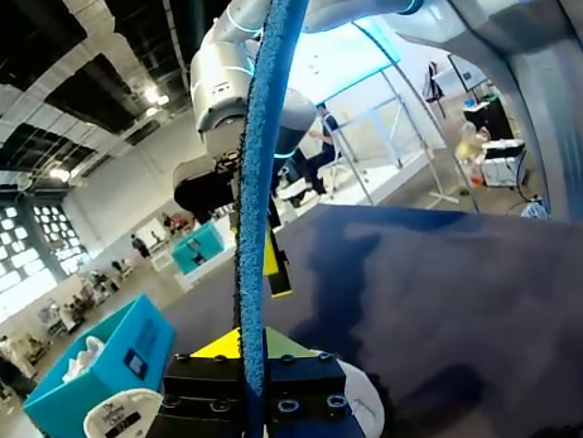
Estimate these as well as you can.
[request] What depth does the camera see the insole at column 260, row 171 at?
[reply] 0.06 m
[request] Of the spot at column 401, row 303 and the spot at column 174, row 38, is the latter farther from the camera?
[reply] yep
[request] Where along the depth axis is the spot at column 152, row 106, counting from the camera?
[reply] 6.47 m
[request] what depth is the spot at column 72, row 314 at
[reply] 5.24 m
